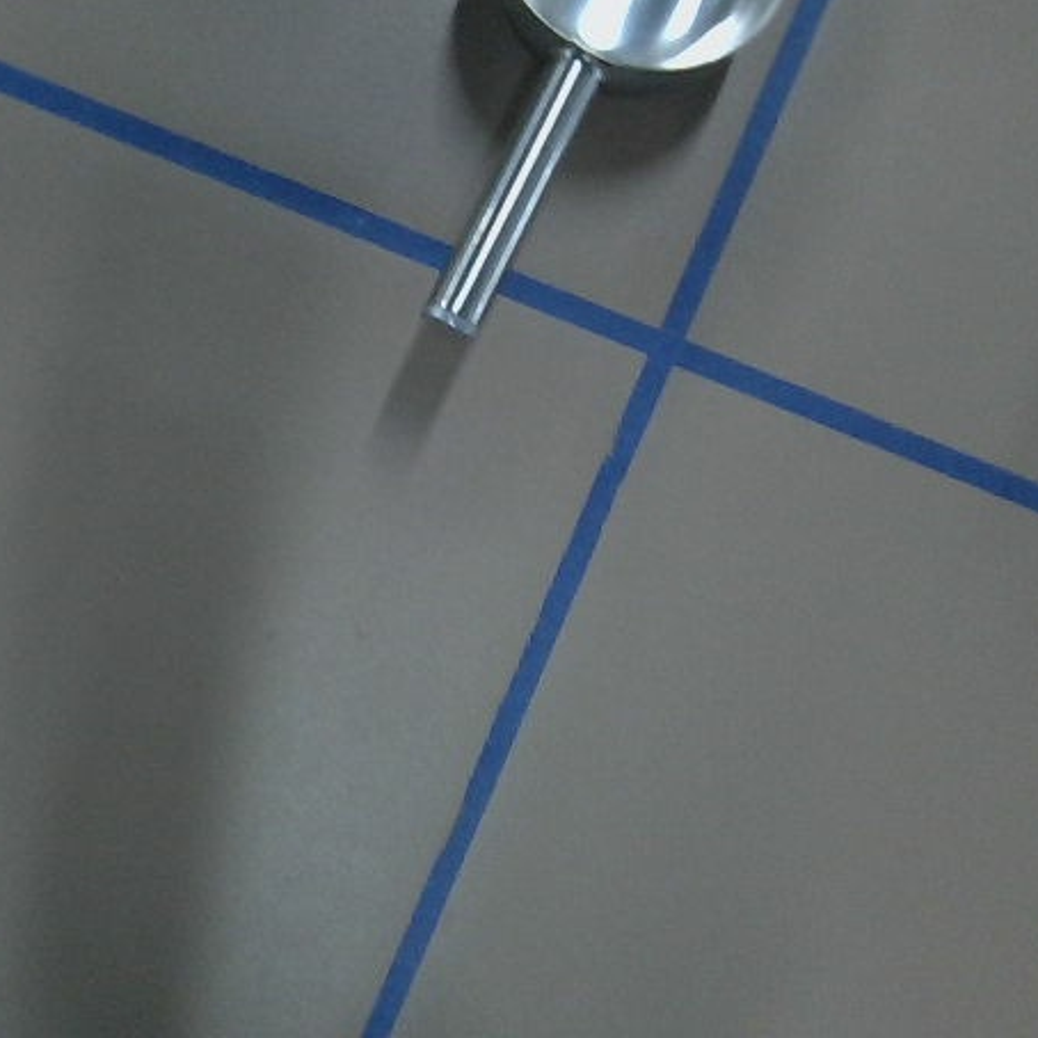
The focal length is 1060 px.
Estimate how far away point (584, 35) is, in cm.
34.5
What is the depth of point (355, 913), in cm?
39.3
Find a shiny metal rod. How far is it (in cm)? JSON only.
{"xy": [467, 284], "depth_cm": 32.0}
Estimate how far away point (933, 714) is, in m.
0.394
